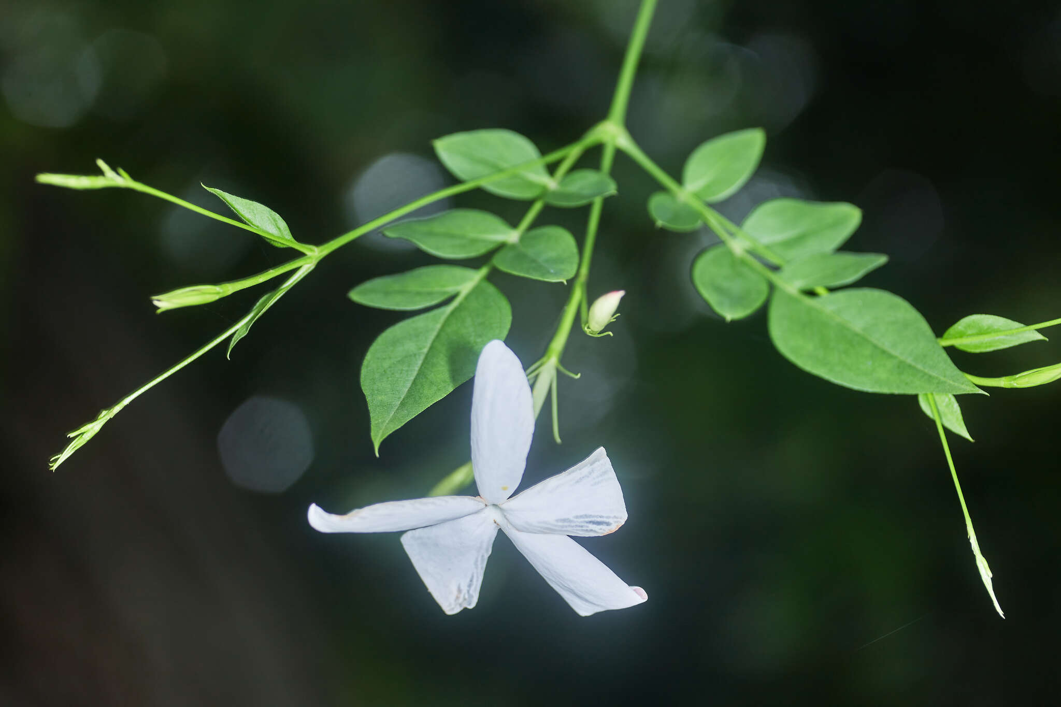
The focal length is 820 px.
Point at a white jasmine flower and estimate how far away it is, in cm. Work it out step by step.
Position in the image: (522, 515)
Opposite edges: (312, 506), (617, 528)
Span in the image = sqrt((617 - 312)^2 + (528 - 506)^2) = 306 px
Real span: about 3.6 cm
Depth = focal length * real span / span in the image = 820 * 3.6 / 306 = 9.6 cm
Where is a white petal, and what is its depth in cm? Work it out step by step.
Position in the image: (393, 515)
Opposite edges: (311, 523), (481, 505)
Span in the image = sqrt((481 - 311)^2 + (523 - 505)^2) = 171 px
Real span: about 1.9 cm
Depth = focal length * real span / span in the image = 820 * 1.9 / 171 = 9.1 cm
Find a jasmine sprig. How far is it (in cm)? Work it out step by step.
Position in the image: (267, 275)
Opposite edges: (50, 461), (589, 134)
Span in the image = sqrt((589 - 50)^2 + (461 - 134)^2) = 630 px
Real span: about 7.1 cm
Depth = focal length * real span / span in the image = 820 * 7.1 / 630 = 9.2 cm
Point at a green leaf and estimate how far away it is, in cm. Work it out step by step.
Position in the image: (863, 341)
Opposite edges: (769, 312), (977, 388)
Span in the image = sqrt((977 - 769)^2 + (388 - 312)^2) = 221 px
Real span: about 3.0 cm
Depth = focal length * real span / span in the image = 820 * 3.0 / 221 = 11.1 cm
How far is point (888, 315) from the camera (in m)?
0.110
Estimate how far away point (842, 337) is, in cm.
11.2
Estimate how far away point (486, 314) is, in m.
0.111
